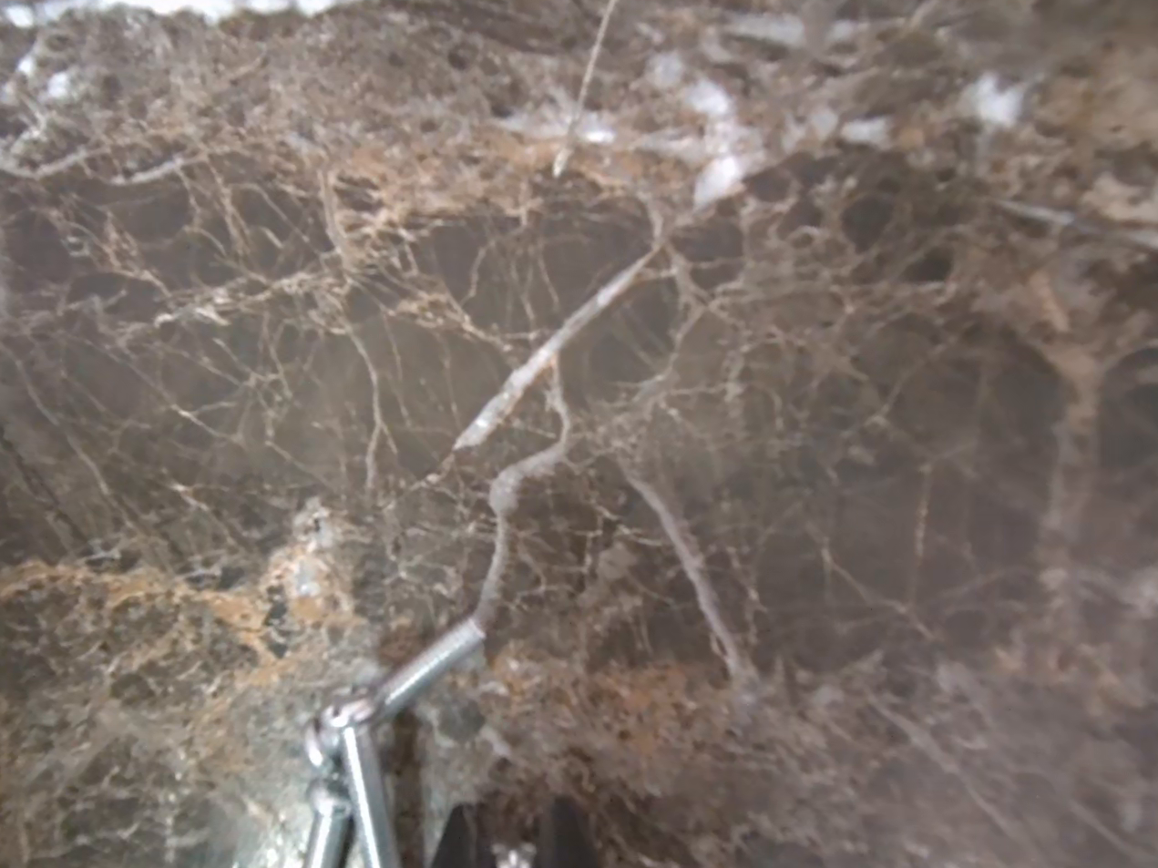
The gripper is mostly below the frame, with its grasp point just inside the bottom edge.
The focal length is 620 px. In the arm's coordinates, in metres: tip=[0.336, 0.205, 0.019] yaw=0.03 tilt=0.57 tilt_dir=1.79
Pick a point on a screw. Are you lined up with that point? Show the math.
Screw: pixel (512, 864)
Spot straight below the gripper: (508, 837)
Gap right in the image ≈ 0.001 m
Gap up in the image ≈ -0.003 m
Image right, in the arm's axes = (cos(yaw), sin(yaw)) = (cos(0.03), sin(0.03)) = (1.000, 0.030)
Image up, in the arm's axes = (-sin(yaw), cos(yaw)) = (-0.030, 1.000)
Move = gap right × image right + gap up × image up = 0.001 × (1.000, 0.030) + (-0.003) × (-0.030, 1.000) = (0.001, -0.003) m
Target = tip + move = (0.336, 0.205) + (0.001, -0.003) = (0.337, 0.202) m
Distance to move = √(0.001² + (-0.003)²) = 0.003 m
Lined up (within 0.02 m)? 0.003 < 0.02, so yes
